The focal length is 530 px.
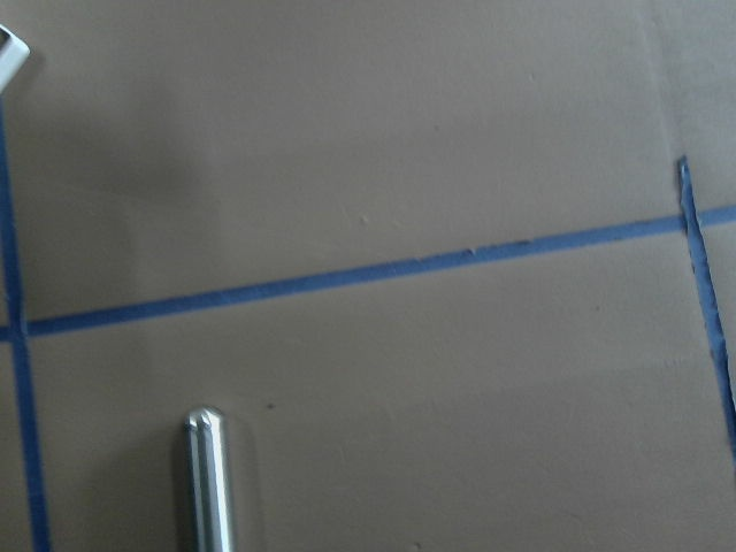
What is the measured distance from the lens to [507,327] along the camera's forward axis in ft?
1.03

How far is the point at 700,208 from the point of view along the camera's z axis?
12.70 inches

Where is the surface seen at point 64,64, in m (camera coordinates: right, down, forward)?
(-0.181, -0.128, 0.317)

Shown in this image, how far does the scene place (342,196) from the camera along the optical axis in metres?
0.32

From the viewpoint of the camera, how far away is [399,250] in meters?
0.32

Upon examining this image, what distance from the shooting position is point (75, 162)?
313 millimetres

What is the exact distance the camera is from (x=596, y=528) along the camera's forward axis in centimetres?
30.6

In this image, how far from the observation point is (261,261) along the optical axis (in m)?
0.31

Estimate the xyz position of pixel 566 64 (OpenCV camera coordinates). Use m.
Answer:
(0.121, -0.131, 0.326)

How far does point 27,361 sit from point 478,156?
0.29 meters

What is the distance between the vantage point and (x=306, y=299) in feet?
1.02

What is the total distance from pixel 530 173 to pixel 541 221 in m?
0.03

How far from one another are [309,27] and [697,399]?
0.32 meters

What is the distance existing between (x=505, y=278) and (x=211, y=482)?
0.20m

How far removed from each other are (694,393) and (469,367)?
0.13 m

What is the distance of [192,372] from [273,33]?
0.21m

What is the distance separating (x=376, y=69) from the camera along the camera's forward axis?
0.32 m

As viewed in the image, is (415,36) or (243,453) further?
(415,36)

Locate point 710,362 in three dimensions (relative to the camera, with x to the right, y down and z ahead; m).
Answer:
(0.202, 0.050, 0.316)

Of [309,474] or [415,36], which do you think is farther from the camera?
[415,36]
